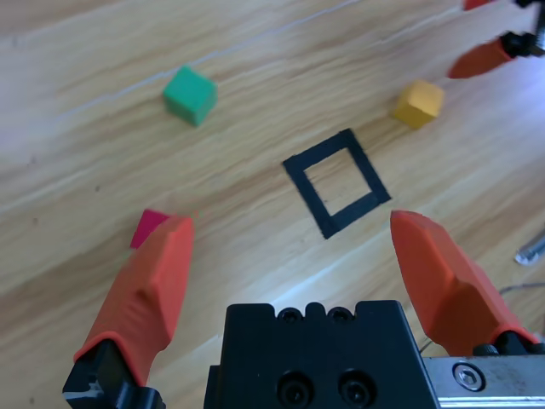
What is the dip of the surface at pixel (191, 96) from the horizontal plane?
1 degree.
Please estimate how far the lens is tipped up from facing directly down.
15 degrees.
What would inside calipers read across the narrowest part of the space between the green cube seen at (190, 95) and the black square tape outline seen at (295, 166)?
9.9cm.
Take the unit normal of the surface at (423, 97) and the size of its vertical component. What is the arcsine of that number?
89 degrees.
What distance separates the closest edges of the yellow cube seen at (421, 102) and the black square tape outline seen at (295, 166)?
5.8cm.
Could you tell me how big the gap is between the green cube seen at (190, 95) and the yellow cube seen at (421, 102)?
21.8cm.
